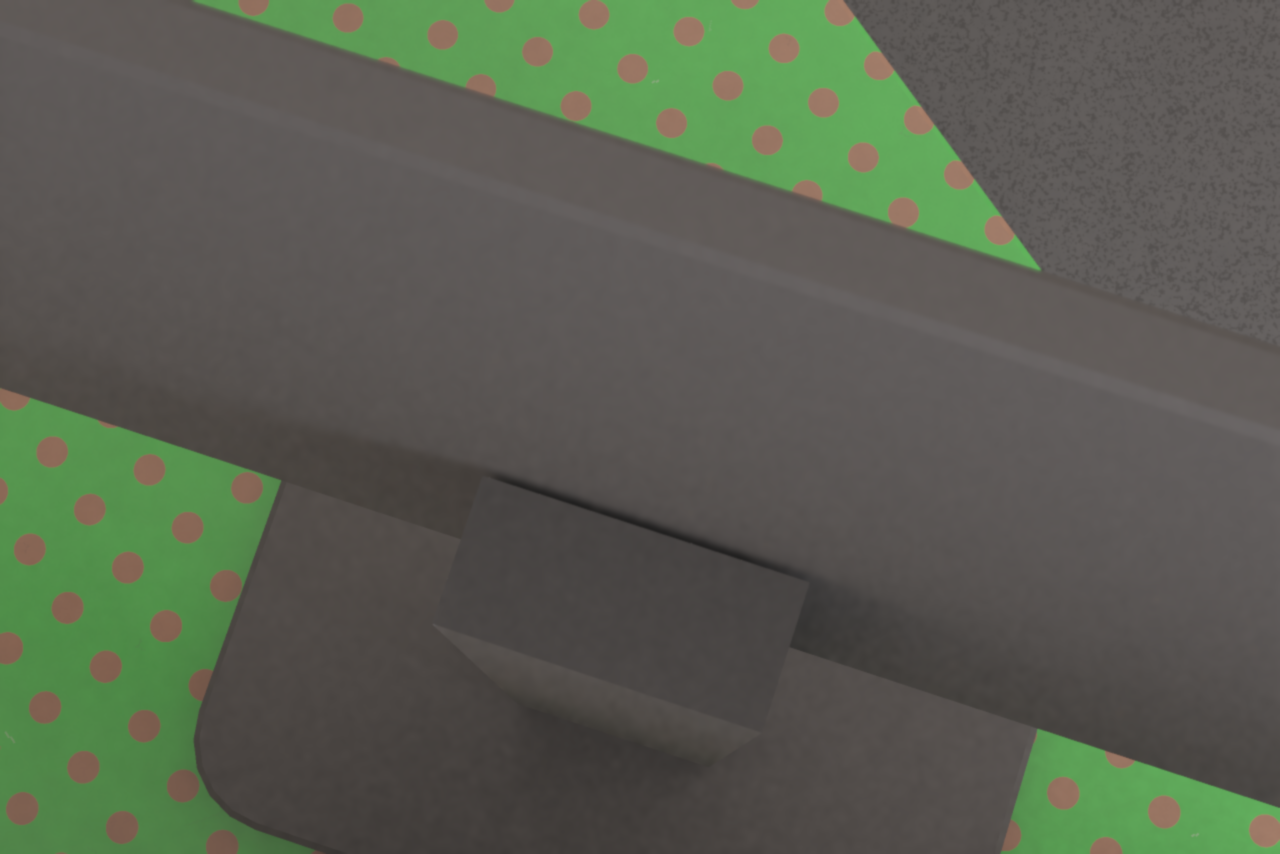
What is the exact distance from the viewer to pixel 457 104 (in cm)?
19.3

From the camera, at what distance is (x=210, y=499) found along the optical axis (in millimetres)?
653

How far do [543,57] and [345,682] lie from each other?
0.622 ft

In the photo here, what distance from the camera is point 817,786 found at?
2.069ft

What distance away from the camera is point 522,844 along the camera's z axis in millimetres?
628

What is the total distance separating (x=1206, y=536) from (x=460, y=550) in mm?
159

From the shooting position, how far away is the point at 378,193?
20.7 cm

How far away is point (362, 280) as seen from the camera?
250 mm

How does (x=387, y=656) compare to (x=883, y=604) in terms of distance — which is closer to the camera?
(x=883, y=604)

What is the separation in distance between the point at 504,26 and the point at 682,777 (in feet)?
0.73

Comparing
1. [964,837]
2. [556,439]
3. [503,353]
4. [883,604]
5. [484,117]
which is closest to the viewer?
[484,117]

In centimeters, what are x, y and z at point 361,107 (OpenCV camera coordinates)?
(-2.3, -2.7, 19.3)

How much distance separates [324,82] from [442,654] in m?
0.45

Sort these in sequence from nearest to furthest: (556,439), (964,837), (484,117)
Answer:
1. (484,117)
2. (556,439)
3. (964,837)

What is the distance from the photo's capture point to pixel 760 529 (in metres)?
0.34

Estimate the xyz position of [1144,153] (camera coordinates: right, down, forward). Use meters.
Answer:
(0.305, -0.166, 1.403)

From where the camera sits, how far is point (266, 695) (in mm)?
634

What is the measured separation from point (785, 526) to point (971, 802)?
1.058 feet

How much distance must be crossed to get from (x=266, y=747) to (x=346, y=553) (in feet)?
0.19

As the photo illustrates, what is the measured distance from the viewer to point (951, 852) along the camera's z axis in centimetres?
62.8

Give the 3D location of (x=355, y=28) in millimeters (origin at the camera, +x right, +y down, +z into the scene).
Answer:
(-83, -116, 676)

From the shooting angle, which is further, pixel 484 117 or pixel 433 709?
pixel 433 709

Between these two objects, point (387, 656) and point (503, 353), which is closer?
point (503, 353)
